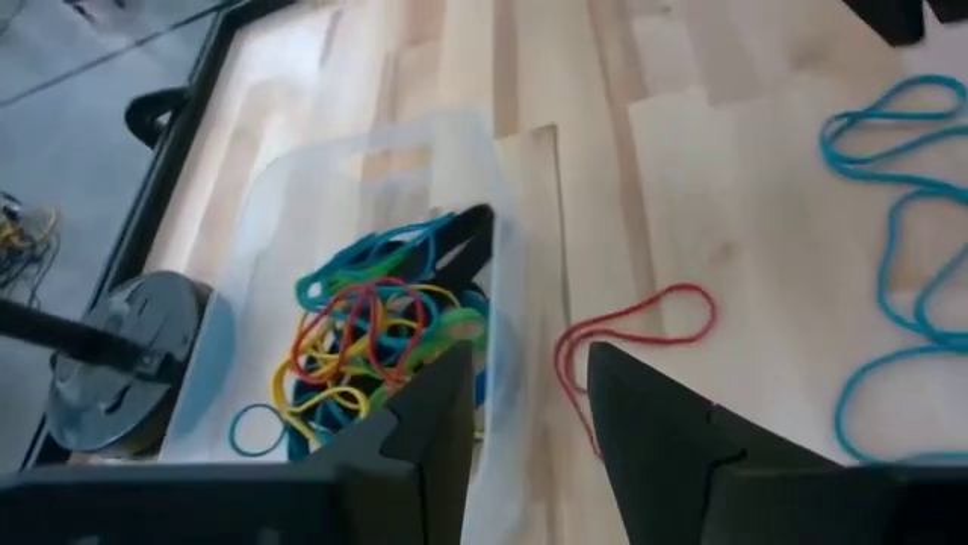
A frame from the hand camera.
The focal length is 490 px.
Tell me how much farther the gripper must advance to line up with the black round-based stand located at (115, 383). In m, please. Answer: About 0.17 meters.
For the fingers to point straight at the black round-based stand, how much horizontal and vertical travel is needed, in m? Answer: Left 0.25 meters, down 0.11 meters.
